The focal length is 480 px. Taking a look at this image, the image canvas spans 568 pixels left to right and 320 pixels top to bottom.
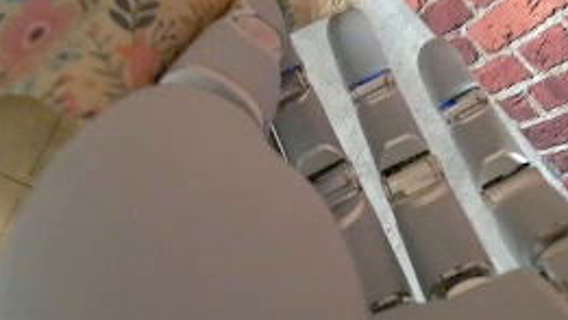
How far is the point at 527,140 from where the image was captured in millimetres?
905

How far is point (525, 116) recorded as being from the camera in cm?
87.0

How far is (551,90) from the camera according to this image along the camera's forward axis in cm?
78.7

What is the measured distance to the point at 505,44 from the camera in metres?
0.789

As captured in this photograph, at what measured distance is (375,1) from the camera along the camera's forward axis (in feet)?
3.172

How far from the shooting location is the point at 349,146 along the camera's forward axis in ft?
2.944

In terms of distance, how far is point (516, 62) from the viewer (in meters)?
0.795
